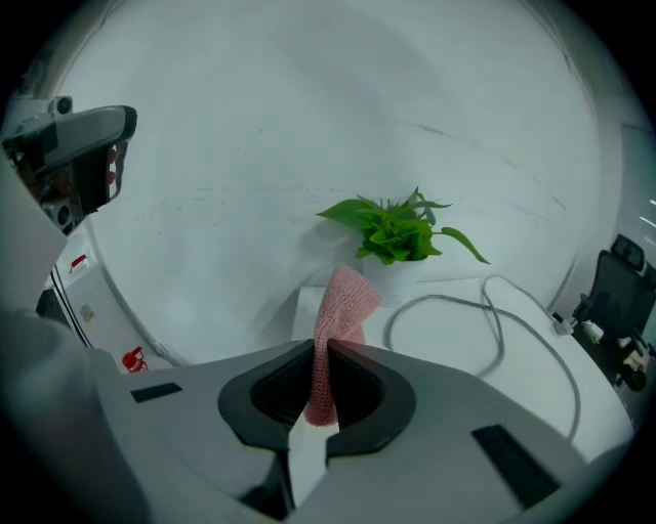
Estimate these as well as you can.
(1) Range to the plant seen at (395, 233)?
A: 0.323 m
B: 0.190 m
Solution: B
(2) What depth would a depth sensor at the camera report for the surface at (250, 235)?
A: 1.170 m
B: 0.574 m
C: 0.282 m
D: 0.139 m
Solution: C
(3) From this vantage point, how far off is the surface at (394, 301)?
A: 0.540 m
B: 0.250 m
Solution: B
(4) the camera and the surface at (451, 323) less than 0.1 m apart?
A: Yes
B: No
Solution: B
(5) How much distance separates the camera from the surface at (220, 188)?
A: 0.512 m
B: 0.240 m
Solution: B
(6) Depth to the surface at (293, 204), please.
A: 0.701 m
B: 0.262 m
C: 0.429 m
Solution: B
